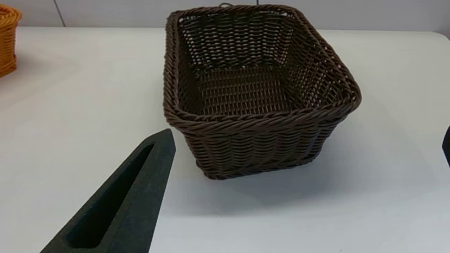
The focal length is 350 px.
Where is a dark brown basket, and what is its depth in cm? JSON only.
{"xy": [254, 86], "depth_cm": 53.7}
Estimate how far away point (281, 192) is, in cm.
37.6
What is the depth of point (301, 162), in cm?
40.3
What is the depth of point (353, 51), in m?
0.67
